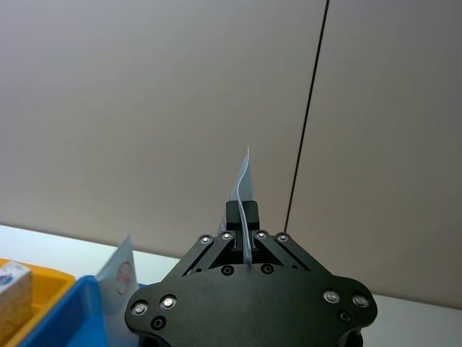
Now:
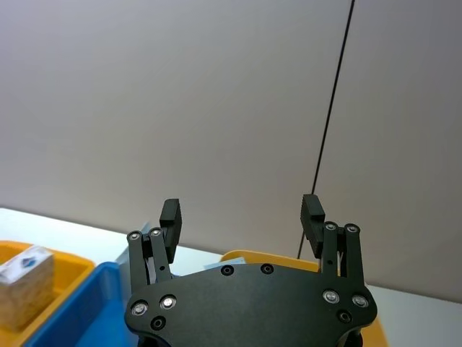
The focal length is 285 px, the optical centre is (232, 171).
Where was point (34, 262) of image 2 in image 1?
[11, 278]
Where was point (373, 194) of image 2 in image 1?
[349, 197]
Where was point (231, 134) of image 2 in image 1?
[210, 141]
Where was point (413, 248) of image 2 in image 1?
[389, 246]
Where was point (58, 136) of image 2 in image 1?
[34, 147]
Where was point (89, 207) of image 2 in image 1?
[69, 218]
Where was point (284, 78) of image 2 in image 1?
[259, 86]
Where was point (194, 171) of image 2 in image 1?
[175, 179]
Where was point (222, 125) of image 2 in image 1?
[201, 133]
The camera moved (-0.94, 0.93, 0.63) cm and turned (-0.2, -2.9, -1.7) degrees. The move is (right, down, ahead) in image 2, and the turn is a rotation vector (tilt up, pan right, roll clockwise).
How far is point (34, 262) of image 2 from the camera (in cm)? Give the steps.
Match in image 1: (11, 278)
Lens distortion: small
Corrected for the turn = (11, 278) rotated by (0.2, 2.9, 1.7) degrees = (31, 267)
Disparity in y = 267 - 262 = 5 px, too small to triangulate
Depth ~ 35.5 cm
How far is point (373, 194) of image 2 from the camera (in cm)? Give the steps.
Match in image 1: (349, 197)
Lens distortion: small
Corrected for the turn = (349, 197) rotated by (0.2, 2.9, 1.7) degrees = (365, 200)
Disparity in x = 365 - 373 = -8 px, too small to triangulate
Depth ~ 45.5 cm
